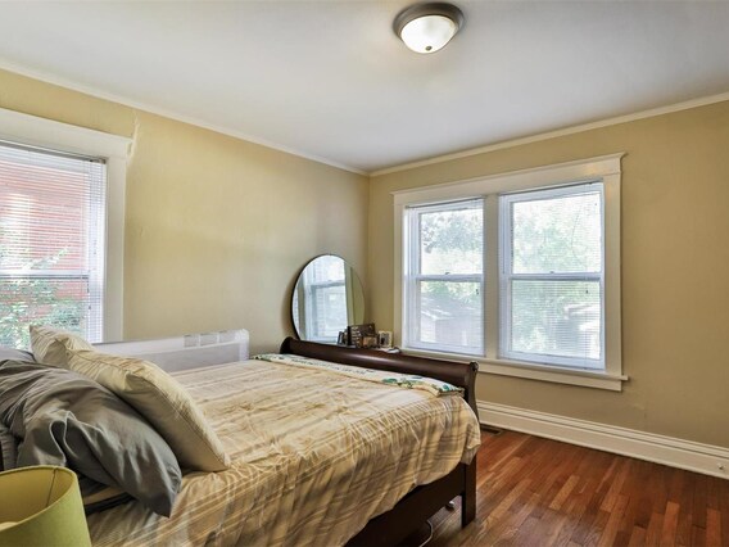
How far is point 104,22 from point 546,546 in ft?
10.3

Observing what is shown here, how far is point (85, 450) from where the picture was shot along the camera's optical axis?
3.02 feet

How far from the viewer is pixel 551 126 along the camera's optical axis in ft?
10.6

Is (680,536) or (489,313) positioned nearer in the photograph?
(680,536)

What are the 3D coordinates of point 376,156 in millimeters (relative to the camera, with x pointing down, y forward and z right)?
(-1112, 3925, 111)

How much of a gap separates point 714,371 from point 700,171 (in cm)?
130

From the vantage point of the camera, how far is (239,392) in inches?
79.3

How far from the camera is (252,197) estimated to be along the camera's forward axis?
335 centimetres

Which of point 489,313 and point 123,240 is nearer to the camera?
point 123,240

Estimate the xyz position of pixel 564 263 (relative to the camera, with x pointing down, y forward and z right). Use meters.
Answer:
(-0.08, 3.33, 1.57)

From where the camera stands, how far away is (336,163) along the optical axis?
4.10 m

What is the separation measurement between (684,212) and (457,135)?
5.41 ft

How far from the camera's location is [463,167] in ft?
12.6

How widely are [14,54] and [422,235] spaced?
329 cm

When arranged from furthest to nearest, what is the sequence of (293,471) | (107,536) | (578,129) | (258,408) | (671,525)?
(578,129)
(671,525)
(258,408)
(293,471)
(107,536)

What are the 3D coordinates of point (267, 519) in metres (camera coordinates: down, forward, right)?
(0.71, 1.19, -0.28)

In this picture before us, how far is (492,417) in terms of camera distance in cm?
361

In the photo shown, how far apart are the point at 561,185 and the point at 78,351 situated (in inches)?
130

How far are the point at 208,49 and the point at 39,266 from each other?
60.9 inches

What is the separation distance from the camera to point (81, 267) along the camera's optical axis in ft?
8.05

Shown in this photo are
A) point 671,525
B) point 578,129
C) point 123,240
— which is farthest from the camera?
point 578,129

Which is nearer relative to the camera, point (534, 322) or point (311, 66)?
point (311, 66)

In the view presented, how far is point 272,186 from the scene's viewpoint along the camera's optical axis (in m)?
3.52
